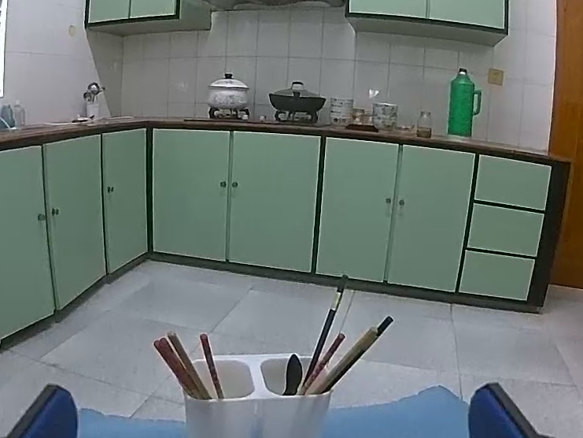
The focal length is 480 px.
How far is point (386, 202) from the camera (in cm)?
226.4
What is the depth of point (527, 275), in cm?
215.3
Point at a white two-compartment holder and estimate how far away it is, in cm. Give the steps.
Pixel: (255, 418)
Endpoints: (185, 420), (327, 411)
Size in pixels = sqrt((327 - 185)**2 + (420 - 411)**2) = 142 px
True size ~ 14.3 cm
Distance = focal length * true size / size in pixels = 480 * 14.3 / 142 = 48.3 cm
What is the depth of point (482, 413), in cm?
10.5
